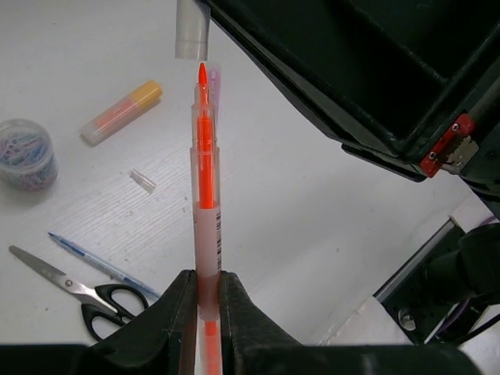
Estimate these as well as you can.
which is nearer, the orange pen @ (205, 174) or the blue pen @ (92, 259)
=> orange pen
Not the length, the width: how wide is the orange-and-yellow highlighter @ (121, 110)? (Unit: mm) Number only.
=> 28
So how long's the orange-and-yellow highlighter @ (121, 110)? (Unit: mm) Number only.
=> 119
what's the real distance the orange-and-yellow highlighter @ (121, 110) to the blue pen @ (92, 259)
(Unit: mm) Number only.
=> 187
